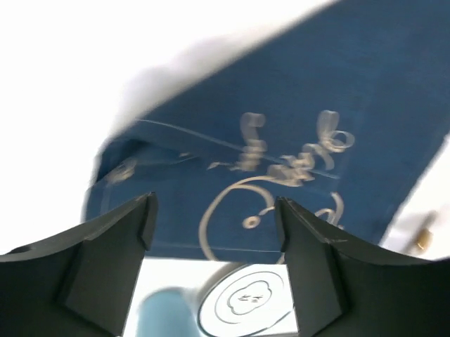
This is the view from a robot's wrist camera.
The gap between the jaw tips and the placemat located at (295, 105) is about 18 cm.
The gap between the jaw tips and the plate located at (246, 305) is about 36 cm.
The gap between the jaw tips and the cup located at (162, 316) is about 25 cm.
